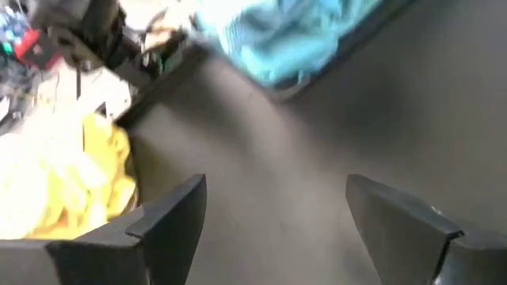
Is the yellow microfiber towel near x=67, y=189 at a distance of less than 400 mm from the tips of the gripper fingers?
Yes.
